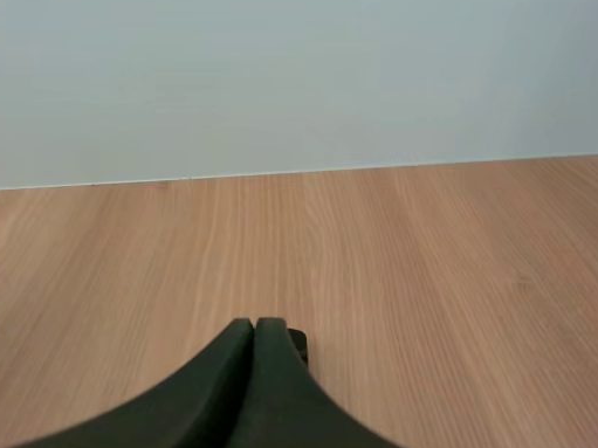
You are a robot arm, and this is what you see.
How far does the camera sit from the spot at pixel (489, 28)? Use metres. 0.364
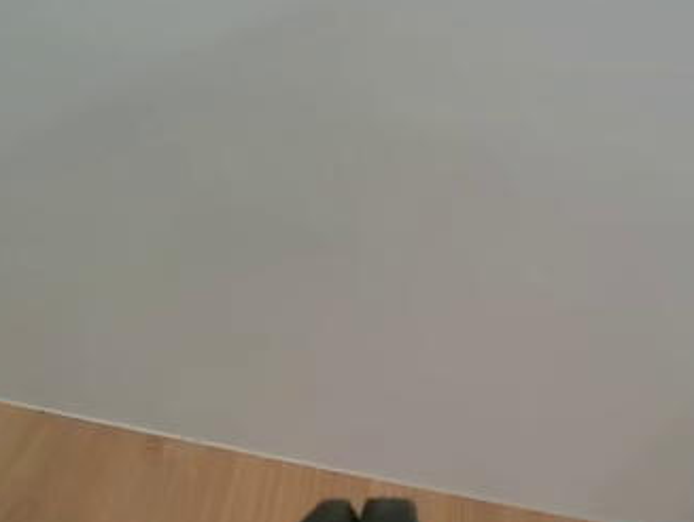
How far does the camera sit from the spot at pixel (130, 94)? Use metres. 0.423
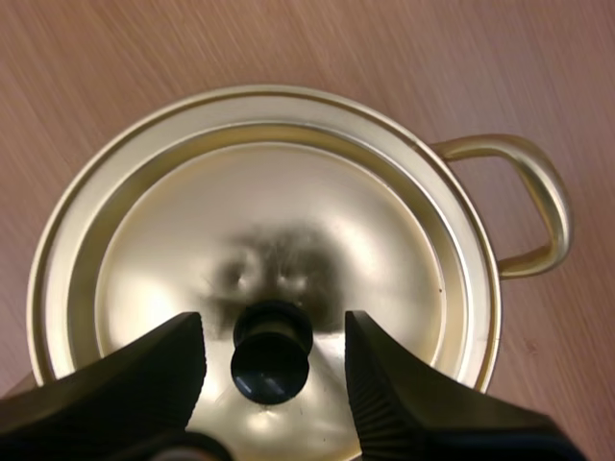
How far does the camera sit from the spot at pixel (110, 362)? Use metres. 0.087
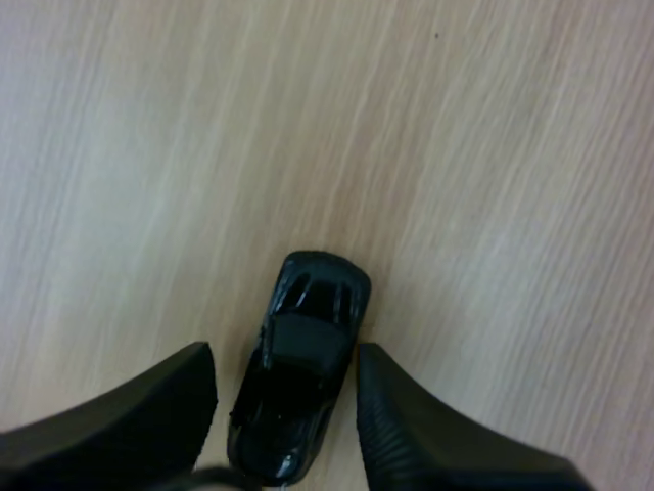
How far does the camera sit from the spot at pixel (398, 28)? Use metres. 0.122
